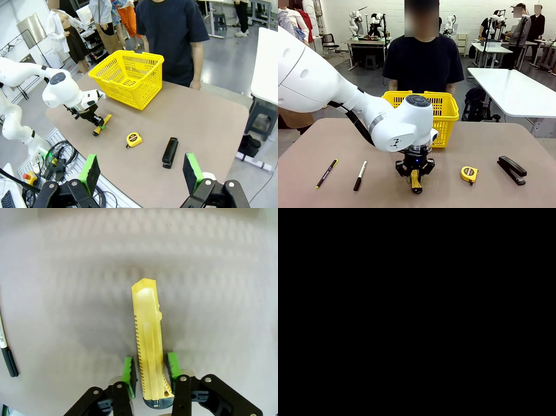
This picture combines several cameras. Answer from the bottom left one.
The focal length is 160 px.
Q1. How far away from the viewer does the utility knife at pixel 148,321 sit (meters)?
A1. 0.135

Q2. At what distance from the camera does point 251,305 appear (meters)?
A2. 0.138

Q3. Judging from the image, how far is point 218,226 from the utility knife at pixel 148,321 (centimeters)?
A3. 11.4

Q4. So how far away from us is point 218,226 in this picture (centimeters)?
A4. 12.1

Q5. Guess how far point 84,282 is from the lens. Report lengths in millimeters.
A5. 142

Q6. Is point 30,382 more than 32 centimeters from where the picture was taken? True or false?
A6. False.

